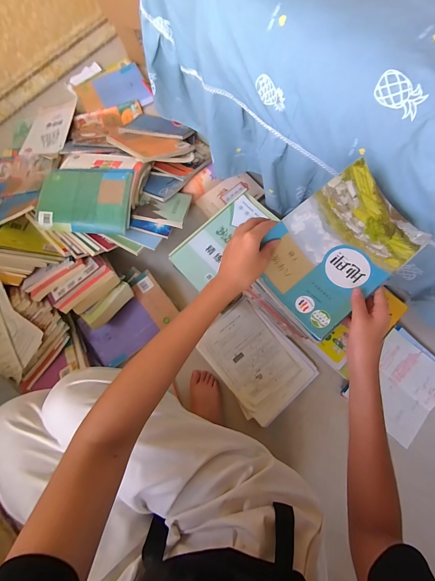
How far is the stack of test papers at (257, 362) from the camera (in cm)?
79.4
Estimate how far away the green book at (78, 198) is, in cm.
78.6
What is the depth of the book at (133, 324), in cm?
82.2
